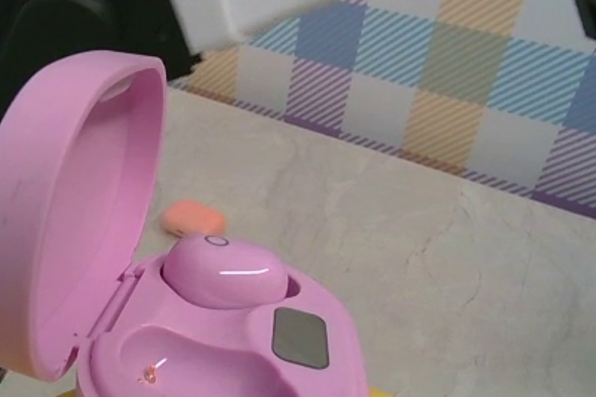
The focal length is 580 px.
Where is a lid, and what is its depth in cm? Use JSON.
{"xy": [83, 236], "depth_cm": 9.1}
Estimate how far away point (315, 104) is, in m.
0.838
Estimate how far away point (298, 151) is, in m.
0.737
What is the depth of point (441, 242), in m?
0.597
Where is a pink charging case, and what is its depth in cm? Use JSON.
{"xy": [221, 393], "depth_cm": 7.7}
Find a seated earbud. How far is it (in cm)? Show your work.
Pixel: (215, 273)
Opposite edges: (162, 272), (286, 272)
Size in the image = 286 - 162 = 124 px
Real size ~ 2.1 cm
Distance from the camera = focal length * real size / size in the image = 580 * 2.1 / 124 = 9.8 cm
